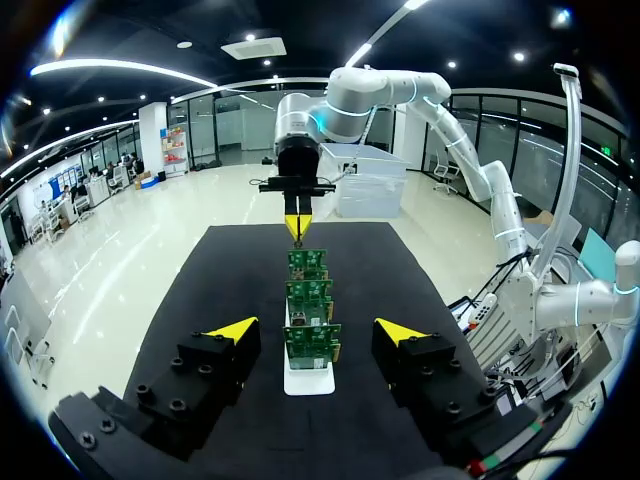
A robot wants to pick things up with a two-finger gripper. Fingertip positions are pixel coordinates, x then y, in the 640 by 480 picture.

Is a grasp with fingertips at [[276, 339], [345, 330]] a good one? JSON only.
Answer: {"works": true}

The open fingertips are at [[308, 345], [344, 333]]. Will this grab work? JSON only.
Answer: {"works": false, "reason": "finger_hits_object"}

